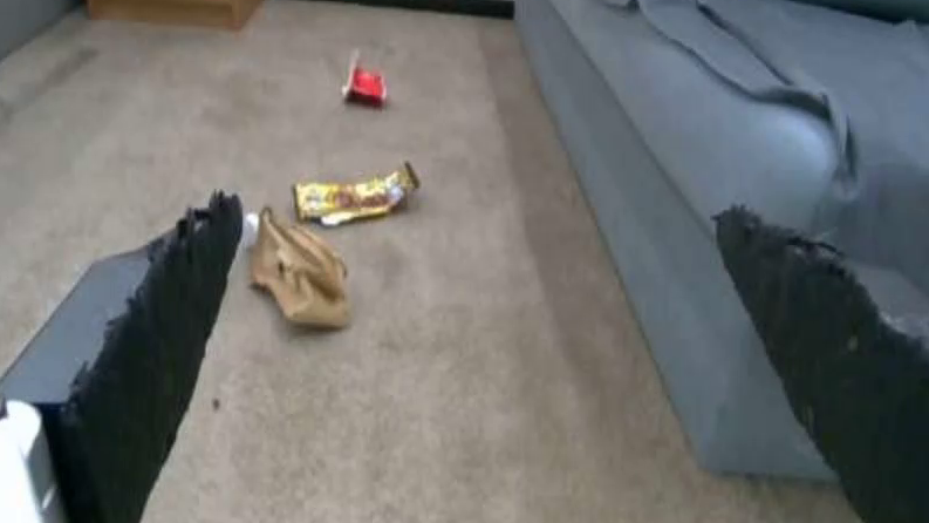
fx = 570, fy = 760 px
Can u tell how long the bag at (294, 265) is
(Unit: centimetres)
16.3 cm.

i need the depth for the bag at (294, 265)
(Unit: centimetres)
71.6 cm.

